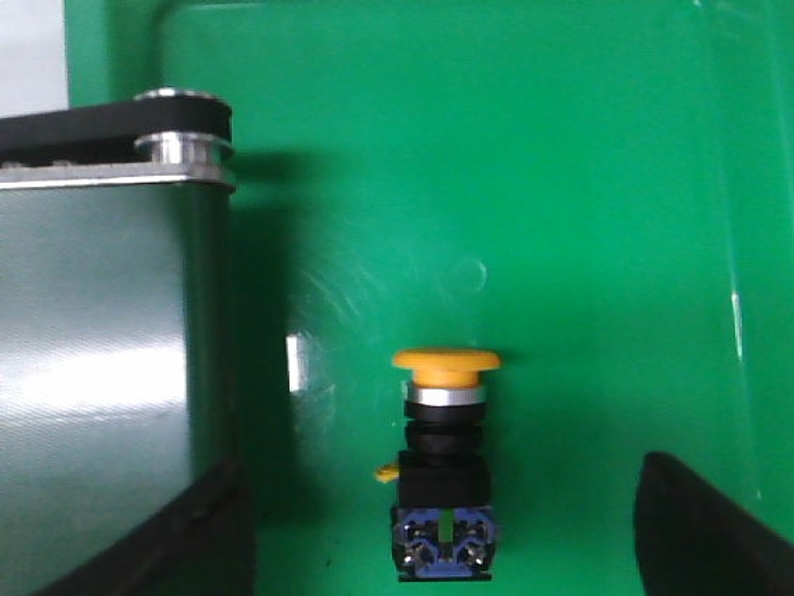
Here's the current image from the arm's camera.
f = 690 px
Input: Estimate the left/right move needed to align the gripper with the bright green tray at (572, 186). Answer in m.
Output: 0.047 m to the right
Input: How much approach distance remains between the fingertips and the bright green tray, in m?
Output: 0.185 m
Input: Wrist camera view: which way, up or down, to aim the gripper at the bright green tray?
Output: up
